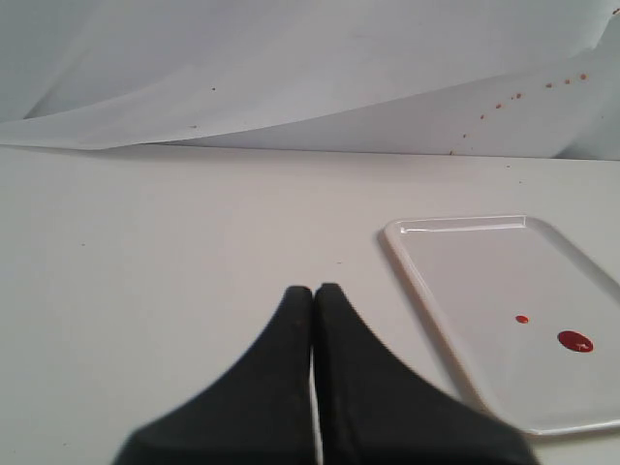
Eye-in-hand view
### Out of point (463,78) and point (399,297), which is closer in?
point (399,297)

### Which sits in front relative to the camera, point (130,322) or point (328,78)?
point (130,322)

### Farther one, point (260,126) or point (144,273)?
point (260,126)

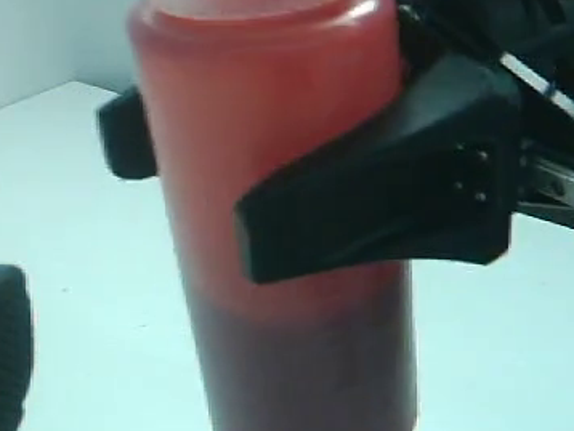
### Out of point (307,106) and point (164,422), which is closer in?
point (307,106)

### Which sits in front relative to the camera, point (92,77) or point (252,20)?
point (252,20)

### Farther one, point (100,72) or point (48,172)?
point (100,72)

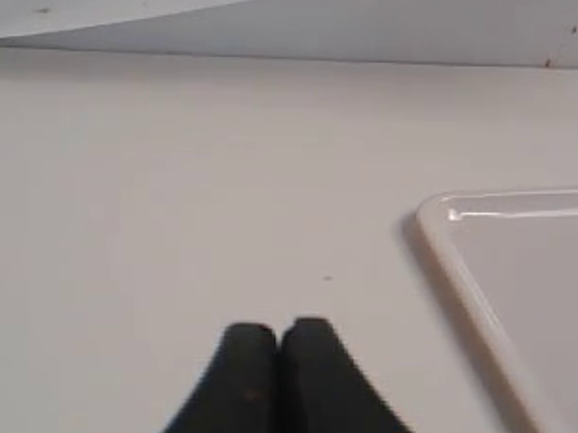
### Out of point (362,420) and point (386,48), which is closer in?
point (362,420)

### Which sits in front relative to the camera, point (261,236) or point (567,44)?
point (261,236)

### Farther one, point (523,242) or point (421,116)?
point (421,116)

